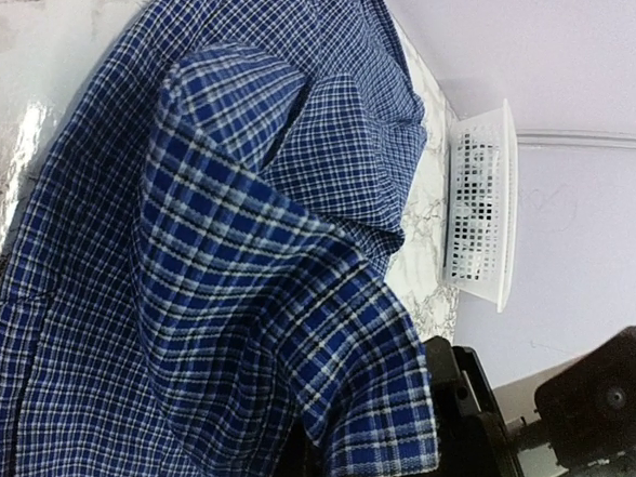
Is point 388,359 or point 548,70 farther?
point 548,70

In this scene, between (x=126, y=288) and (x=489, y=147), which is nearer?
(x=126, y=288)

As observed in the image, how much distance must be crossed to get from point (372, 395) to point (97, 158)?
13.0 cm

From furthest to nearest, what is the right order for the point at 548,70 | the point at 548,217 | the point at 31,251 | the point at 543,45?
the point at 548,217
the point at 548,70
the point at 543,45
the point at 31,251

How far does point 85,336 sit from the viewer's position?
12.5cm

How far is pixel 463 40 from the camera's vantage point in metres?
0.439

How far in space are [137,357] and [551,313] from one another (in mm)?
776

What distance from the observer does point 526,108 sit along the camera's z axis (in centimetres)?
59.7

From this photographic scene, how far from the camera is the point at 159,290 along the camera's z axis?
0.273ft

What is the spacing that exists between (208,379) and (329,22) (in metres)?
0.250

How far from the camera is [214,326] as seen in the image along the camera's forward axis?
92 mm

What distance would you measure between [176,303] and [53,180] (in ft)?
0.239

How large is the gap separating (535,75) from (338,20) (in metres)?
0.417

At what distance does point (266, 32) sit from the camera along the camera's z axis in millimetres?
179

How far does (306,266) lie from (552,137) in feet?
2.665

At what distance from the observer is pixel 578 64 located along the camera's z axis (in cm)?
40.9

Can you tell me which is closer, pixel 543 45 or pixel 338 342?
pixel 338 342

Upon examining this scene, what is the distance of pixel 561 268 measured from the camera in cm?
65.5

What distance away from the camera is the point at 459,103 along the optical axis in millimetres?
641

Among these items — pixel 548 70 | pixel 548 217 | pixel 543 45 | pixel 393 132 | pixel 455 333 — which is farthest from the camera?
pixel 455 333

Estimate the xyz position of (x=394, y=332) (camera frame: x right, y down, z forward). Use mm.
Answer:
(18, 22, 81)

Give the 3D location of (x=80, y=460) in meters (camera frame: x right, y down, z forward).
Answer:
(-0.106, 0.098, 0.118)

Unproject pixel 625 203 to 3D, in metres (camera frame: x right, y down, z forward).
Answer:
(0.655, -0.078, 0.584)
